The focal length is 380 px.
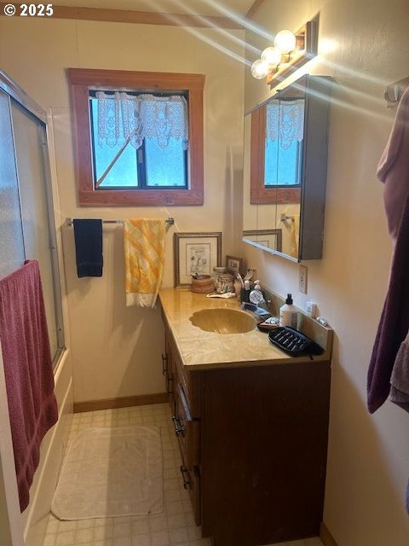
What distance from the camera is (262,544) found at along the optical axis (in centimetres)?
162

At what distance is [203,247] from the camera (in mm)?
2568

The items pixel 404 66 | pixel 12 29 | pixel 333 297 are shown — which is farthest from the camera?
pixel 12 29

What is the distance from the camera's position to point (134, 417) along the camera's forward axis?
256cm

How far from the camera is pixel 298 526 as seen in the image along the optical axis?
1634 mm

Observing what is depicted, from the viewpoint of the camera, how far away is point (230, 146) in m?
2.49

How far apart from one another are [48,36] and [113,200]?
38.5 inches

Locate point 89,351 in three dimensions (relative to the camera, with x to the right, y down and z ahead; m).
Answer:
(-0.77, 0.53, 2.55)

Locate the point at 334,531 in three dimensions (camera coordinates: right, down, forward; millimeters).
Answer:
(535, 1065, 1557)

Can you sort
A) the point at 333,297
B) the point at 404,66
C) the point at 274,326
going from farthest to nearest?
the point at 274,326
the point at 333,297
the point at 404,66

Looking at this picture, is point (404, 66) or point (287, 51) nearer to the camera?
point (404, 66)

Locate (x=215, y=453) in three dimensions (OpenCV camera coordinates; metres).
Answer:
(0.04, 0.71, 1.48)

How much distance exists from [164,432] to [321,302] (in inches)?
56.1

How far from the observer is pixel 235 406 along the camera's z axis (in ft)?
4.82

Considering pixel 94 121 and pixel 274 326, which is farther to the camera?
pixel 94 121

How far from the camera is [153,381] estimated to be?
8.82ft

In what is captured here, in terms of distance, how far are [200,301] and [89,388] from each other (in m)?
1.06

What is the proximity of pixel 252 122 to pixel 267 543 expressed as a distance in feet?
6.82

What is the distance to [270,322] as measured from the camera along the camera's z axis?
1790 millimetres

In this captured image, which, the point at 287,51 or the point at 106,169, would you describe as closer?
the point at 287,51

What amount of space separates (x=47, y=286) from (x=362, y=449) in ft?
5.79

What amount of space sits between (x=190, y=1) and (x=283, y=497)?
2548 millimetres

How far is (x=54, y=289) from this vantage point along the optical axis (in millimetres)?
2324
